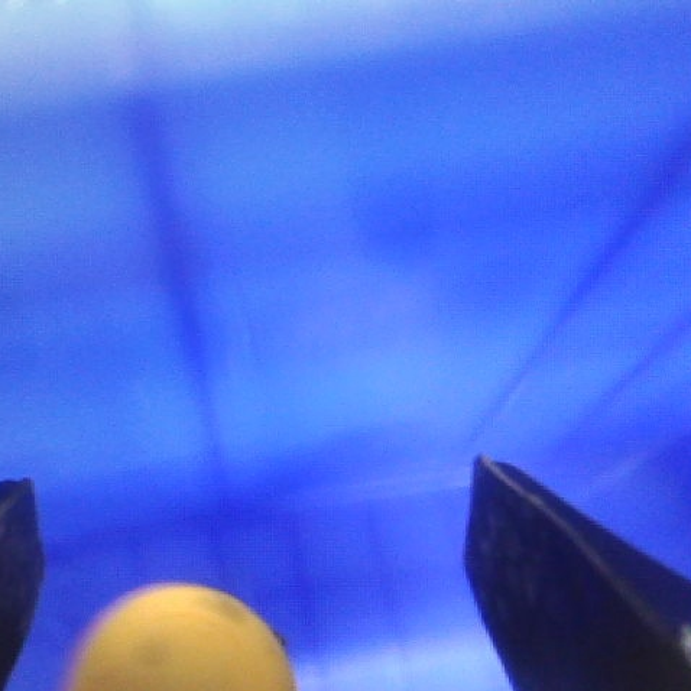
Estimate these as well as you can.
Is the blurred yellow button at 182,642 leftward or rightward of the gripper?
left
